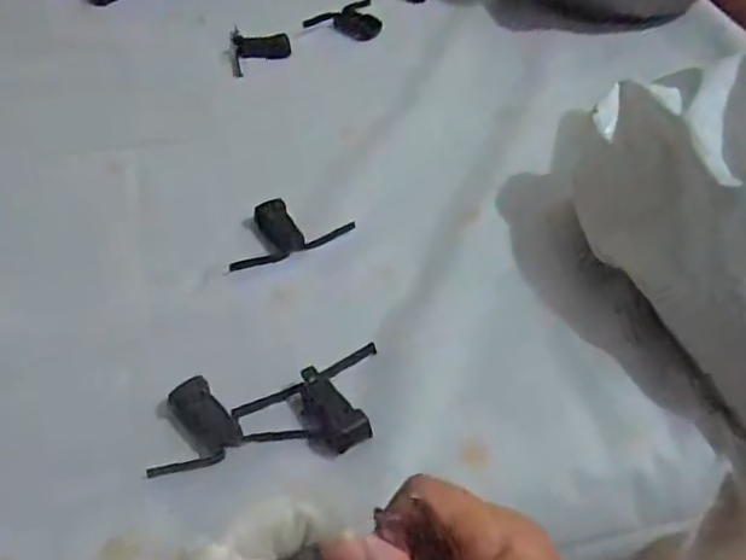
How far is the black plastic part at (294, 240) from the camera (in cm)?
45.8
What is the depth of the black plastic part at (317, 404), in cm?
36.1
